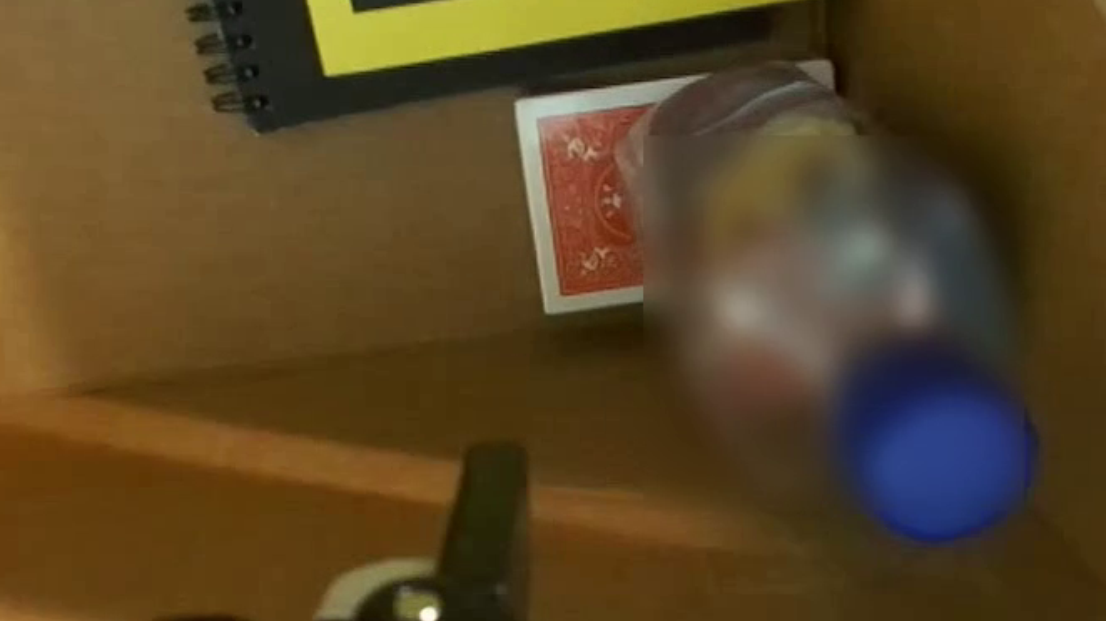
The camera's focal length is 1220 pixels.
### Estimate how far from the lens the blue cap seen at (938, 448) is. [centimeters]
19.0

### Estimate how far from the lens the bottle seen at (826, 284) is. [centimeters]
22.7

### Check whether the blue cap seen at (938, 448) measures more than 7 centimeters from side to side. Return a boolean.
False

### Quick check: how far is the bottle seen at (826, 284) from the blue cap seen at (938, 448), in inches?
1.9

